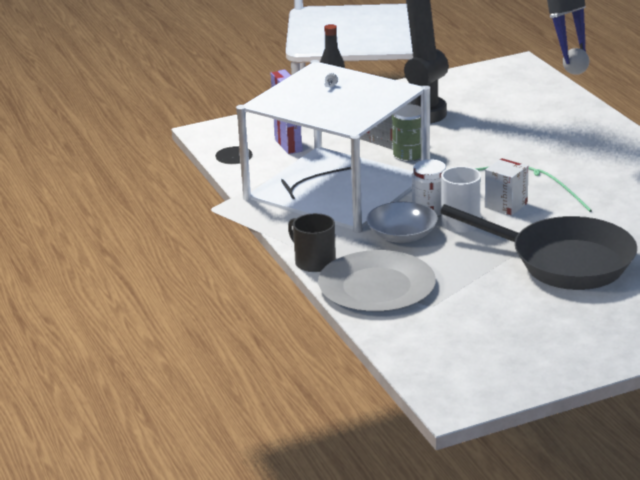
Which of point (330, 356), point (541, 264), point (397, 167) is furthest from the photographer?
point (330, 356)

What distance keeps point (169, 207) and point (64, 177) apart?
17.49 inches

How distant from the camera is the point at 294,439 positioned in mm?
4053

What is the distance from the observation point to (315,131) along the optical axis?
11.896 feet

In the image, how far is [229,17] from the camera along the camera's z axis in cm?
659.6

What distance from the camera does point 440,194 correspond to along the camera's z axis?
3.328 m

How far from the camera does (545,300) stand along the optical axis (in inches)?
120.24

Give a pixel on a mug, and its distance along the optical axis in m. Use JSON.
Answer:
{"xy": [313, 241], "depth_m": 3.144}

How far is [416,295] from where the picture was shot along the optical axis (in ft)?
10.050

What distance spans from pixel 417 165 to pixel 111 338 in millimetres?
1471

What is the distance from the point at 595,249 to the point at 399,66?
297.2 centimetres

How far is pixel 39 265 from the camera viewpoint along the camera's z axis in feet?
15.982

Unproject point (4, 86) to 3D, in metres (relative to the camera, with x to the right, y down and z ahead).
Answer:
(-1.199, -0.583, 6.065)

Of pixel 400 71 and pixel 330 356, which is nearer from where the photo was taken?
pixel 330 356

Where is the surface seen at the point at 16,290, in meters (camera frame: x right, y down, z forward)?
(-0.903, 0.150, 4.747)

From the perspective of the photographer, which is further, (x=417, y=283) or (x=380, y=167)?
(x=380, y=167)

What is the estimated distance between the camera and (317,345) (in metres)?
4.427

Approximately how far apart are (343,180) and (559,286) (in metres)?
0.624
